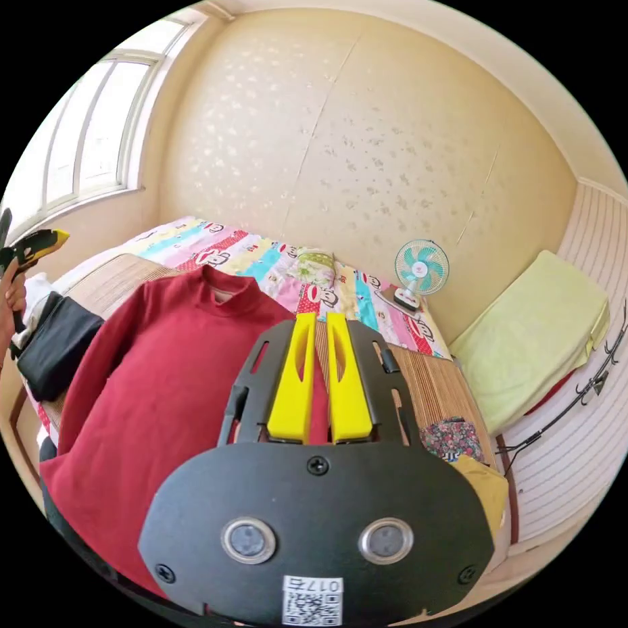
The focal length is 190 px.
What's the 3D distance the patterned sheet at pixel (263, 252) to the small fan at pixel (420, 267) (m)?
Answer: 1.229 meters
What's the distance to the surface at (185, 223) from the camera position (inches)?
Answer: 59.3 inches
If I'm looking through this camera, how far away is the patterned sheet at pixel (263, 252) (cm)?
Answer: 144.4 centimeters
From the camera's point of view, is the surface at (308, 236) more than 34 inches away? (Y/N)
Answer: Y
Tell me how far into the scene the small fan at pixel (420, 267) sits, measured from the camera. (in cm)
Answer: 130.6 centimeters
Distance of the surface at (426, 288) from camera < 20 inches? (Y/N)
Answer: N
